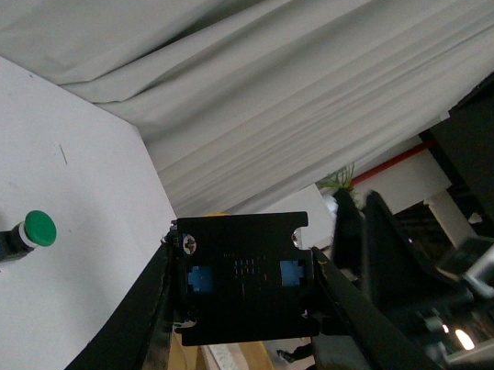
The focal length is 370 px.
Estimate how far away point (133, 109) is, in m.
0.836
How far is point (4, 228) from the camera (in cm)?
40.5
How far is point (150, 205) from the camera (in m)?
0.814
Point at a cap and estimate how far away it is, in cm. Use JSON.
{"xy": [39, 227], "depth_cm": 35.1}
